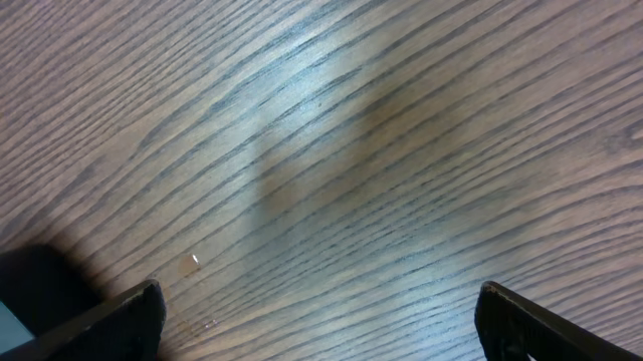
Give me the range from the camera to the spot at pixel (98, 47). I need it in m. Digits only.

0.160

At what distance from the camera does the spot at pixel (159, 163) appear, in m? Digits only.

0.173

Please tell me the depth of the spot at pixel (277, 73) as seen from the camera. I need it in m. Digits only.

0.156

